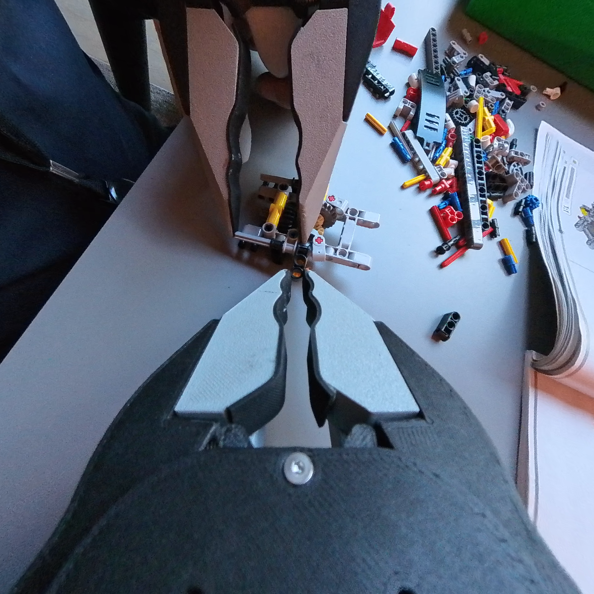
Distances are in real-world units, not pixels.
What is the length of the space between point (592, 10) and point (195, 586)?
49.8 cm

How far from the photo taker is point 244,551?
40 millimetres

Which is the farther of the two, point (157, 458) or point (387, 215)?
point (387, 215)

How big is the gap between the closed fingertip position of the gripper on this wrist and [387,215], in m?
0.103

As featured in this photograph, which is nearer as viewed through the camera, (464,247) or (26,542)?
(26,542)

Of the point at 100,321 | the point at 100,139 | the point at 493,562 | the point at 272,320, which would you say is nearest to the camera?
the point at 493,562

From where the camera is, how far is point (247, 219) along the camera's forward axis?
17.8 centimetres

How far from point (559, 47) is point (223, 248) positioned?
0.437 m

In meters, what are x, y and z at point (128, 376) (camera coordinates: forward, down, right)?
(0.140, 0.045, -0.094)

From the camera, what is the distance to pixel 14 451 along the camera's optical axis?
0.402 ft

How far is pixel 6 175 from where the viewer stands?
14.0 cm

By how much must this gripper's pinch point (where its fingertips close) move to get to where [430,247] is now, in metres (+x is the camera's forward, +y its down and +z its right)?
(0.048, -0.026, 0.108)

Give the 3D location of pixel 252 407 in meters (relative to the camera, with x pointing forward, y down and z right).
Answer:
(0.067, 0.030, -0.012)

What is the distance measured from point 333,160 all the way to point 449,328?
13.6cm

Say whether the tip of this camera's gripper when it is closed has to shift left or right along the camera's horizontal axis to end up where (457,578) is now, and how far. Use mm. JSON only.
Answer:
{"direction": "right", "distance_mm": 25}

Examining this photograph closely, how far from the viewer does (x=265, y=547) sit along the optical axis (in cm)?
4.0

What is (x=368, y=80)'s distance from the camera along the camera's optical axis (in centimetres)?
23.1

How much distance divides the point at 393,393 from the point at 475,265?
0.614 ft

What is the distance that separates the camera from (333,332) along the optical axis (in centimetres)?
9.0

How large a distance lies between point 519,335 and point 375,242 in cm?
13.3

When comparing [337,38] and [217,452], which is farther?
[337,38]

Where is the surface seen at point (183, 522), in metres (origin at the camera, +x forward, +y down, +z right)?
(0.043, 0.039, -0.019)

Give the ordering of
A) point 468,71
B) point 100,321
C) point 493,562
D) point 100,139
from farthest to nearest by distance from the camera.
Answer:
point 468,71, point 100,139, point 100,321, point 493,562

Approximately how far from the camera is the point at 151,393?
0.068 m

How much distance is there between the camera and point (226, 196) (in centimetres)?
14.1

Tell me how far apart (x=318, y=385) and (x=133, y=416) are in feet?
0.160

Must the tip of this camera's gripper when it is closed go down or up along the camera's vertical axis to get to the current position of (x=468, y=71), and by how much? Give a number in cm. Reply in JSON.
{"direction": "up", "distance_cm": 21.9}
